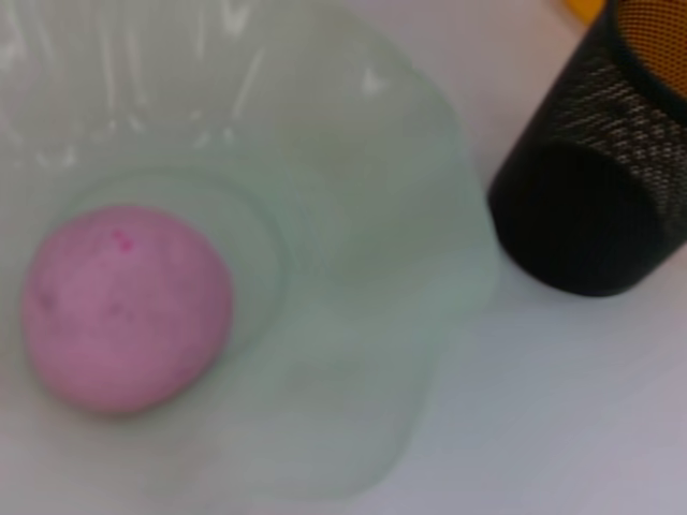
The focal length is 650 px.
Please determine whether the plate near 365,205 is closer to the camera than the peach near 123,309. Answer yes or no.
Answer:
No.
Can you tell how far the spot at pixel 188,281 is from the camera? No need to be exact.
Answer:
21 cm.
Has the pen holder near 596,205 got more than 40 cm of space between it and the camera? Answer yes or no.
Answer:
No.
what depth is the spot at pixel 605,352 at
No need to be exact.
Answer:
27 cm.
